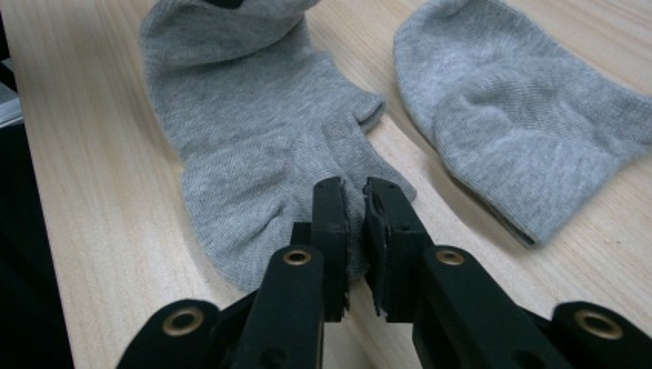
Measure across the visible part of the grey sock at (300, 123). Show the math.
Physical span ≈ 7.8 cm
Edges: (184, 162), (378, 97)
Apparent span = √((378 - 184)² + (162 - 97)²) = 205 px
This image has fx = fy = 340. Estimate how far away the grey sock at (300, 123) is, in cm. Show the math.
Distance = focal length · physical span / apparent span = 340 · 7.8 / 205 = 12.9 cm
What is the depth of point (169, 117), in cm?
12.2
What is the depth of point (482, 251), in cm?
10.9
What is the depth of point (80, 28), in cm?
18.3
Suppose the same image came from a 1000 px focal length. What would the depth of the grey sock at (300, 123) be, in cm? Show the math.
Distance = focal length · physical span / apparent span = 1000 · 7.8 / 205 = 38.0 cm
